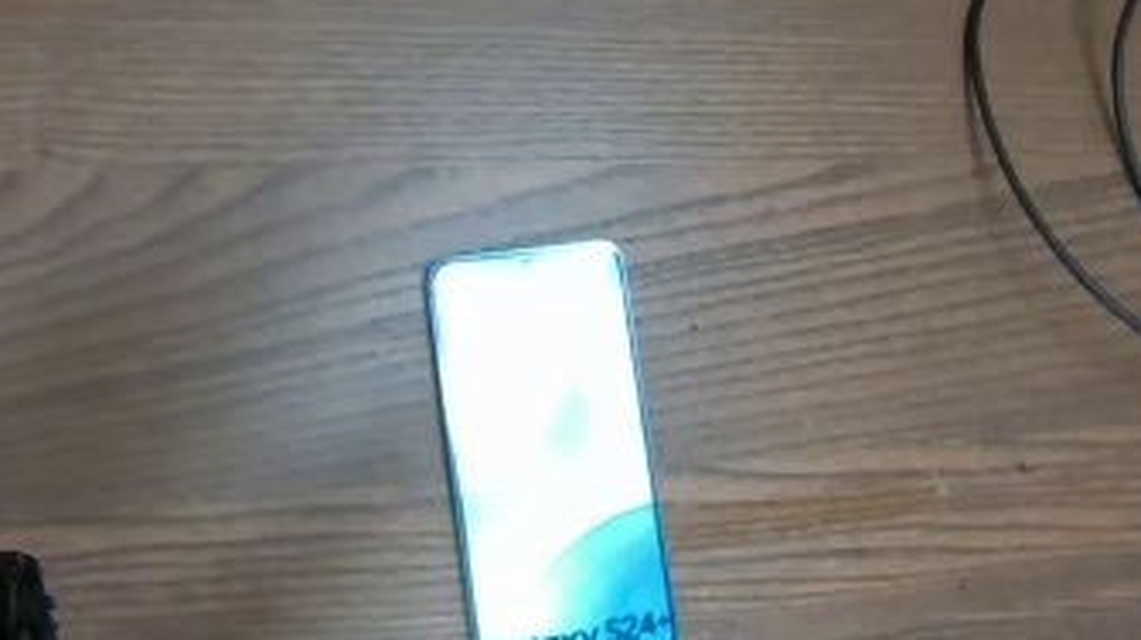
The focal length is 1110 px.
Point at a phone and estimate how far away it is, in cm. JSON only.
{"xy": [533, 321], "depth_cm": 41.7}
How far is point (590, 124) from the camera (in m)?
0.444
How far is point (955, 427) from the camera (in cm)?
46.4
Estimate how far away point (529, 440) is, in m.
0.410
